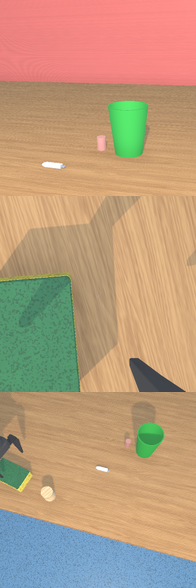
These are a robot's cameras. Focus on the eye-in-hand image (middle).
Prompt: Answer this for the image: the spot at (60, 387) closer to the camera than the spot at (114, 342)? True or false?
Response: True.

Prompt: Answer this for the image: the spot at (109, 280) closer to the camera than the sponge at pixel (31, 332)? True or false?
Response: False.

Prompt: Answer this for the image: the spot at (51, 202) closer to the camera than the spot at (177, 366)? True or false?
Response: True.

Prompt: Answer this for the image: the spot at (179, 241) closer to the camera than the spot at (15, 303)? True or false?
Response: False.

Prompt: In the actual world, the sponge at pixel (31, 332) is how far from the spot at (60, 387)?
Response: 51 mm.

